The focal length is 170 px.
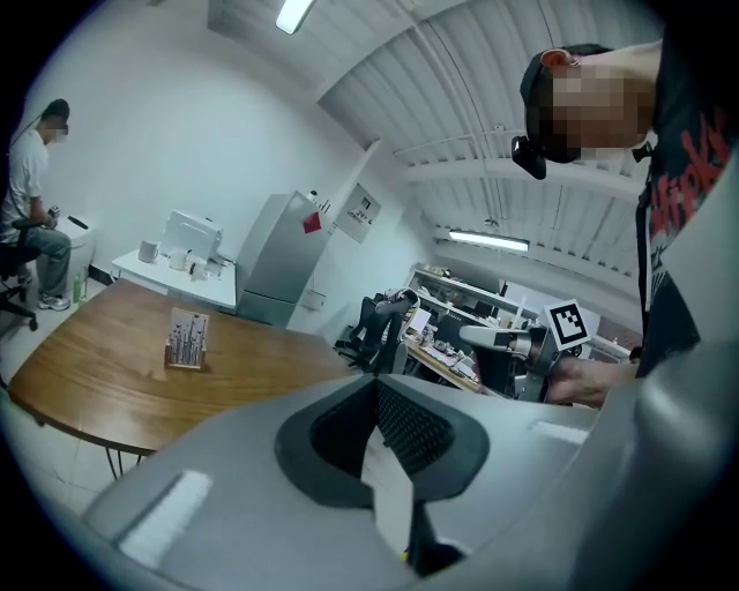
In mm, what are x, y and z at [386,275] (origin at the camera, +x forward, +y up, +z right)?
(2914, 290, 256)

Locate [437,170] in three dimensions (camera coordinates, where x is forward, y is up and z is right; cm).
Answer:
(183.4, 152.6, 82.2)

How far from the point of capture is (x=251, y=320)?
4.118 ft

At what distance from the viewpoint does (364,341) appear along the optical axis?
2198mm

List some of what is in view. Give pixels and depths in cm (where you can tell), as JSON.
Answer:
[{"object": "seated person", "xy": [29, 209]}, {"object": "grey fridge", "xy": [278, 260], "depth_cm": 125.8}, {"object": "table", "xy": [105, 382]}, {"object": "card stand", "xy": [187, 343]}, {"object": "white side bench", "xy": [186, 271]}]

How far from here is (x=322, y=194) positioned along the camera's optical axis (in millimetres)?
1807

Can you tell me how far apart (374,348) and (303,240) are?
1555 millimetres

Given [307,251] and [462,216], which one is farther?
[462,216]

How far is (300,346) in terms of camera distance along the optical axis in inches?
29.67

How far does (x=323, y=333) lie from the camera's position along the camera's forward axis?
7.443ft

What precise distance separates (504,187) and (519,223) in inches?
28.00

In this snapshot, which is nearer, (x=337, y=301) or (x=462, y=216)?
(x=337, y=301)

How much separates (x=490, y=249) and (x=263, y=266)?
149.77 inches

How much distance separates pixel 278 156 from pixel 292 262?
3.771 feet

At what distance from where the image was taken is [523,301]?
2.034 m

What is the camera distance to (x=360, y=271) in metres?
2.358

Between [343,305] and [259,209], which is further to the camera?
[343,305]

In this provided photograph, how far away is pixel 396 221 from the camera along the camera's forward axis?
2.460m
